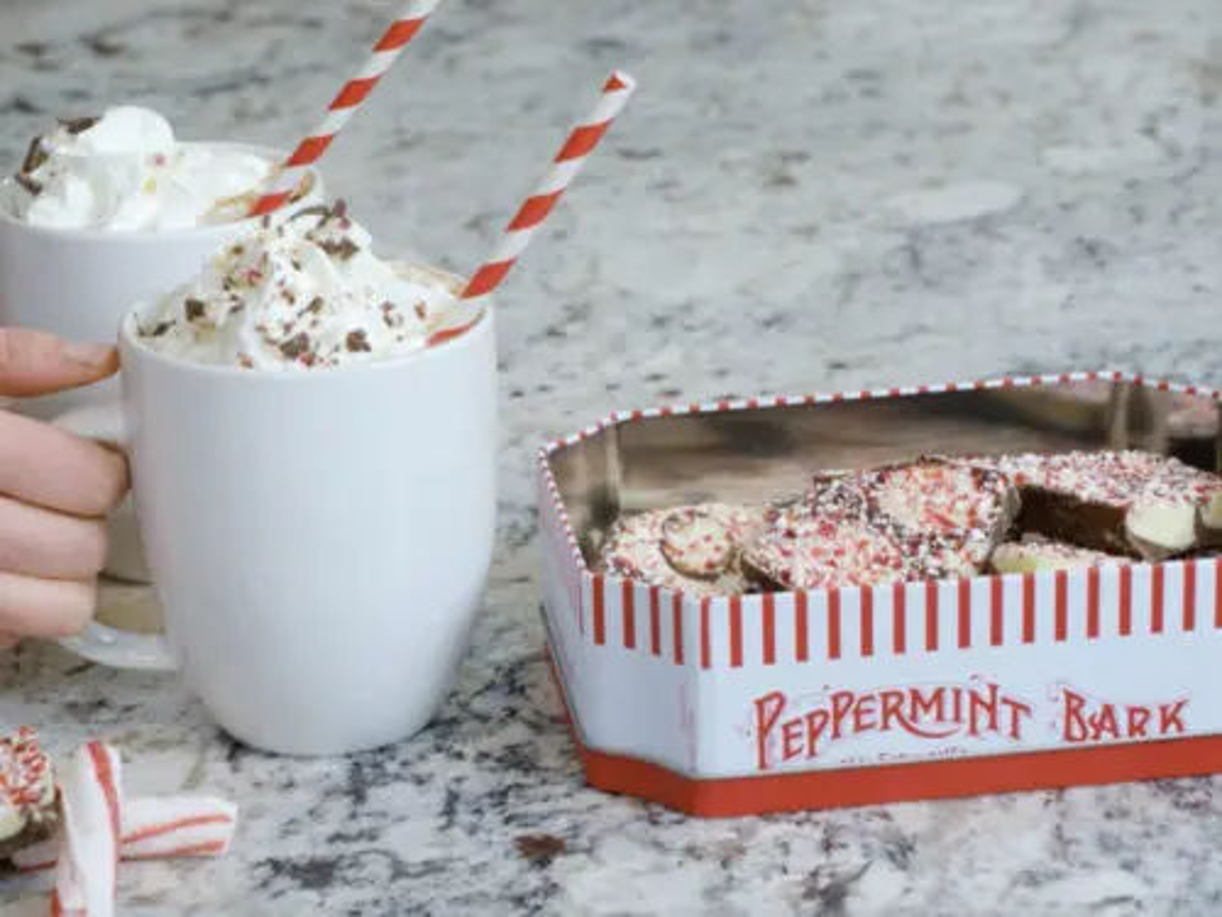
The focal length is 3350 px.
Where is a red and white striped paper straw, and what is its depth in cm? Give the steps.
Location: (536, 206)
Endpoints: (438, 343), (629, 77)
Size in the image = sqrt((629 - 438)^2 + (343 - 77)^2) = 327 px
Physical size ≈ 8.1 cm
Distance = focal length * physical size / size in the image = 3350 * 8.1 / 327 = 83.0 cm
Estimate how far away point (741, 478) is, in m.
0.936
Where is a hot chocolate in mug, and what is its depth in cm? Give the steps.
Location: (306, 536)
Endpoints: (292, 370), (331, 751)
Size in the image = sqrt((331 - 292)^2 + (751 - 370)^2) = 383 px
Physical size ≈ 9.5 cm
Distance = focal length * physical size / size in the image = 3350 * 9.5 / 383 = 83.1 cm
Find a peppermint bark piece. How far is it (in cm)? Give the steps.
Location: (885, 526)
Endpoints: (744, 556), (1015, 502)
Size in the image = sqrt((1015 - 744)^2 + (556 - 502)^2) = 276 px
Physical size ≈ 7.1 cm
Distance = focal length * physical size / size in the image = 3350 * 7.1 / 276 = 86.2 cm
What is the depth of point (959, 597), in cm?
80.6
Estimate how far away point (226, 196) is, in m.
0.921
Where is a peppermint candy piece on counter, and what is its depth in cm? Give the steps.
Location: (157, 832)
Endpoints: (13, 859), (235, 817)
Size in the image = sqrt((235 - 13)^2 + (859 - 817)^2) = 226 px
Physical size ≈ 5.5 cm
Distance = focal length * physical size / size in the image = 3350 * 5.5 / 226 = 81.5 cm
